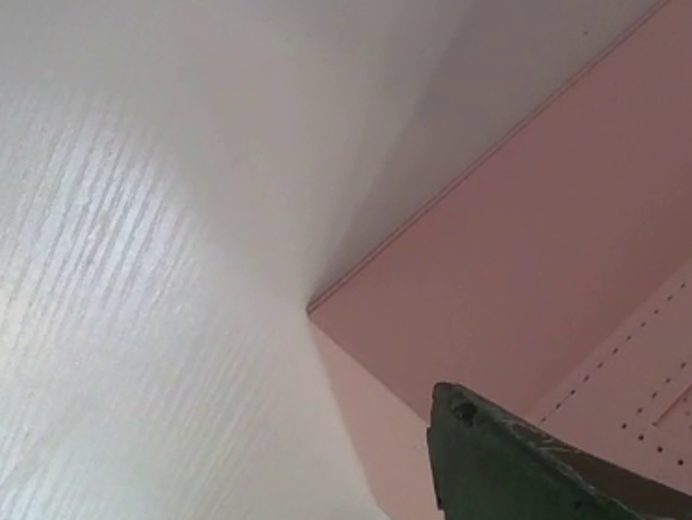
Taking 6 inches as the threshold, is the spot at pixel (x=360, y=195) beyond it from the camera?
Yes
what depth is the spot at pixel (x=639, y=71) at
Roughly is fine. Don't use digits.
Ten inches
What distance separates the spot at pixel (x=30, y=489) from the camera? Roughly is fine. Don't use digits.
Eight inches
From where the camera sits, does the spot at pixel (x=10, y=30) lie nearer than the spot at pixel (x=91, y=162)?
Yes
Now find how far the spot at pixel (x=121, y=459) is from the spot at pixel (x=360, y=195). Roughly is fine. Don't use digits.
Four inches
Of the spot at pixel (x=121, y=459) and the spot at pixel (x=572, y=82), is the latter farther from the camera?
Yes
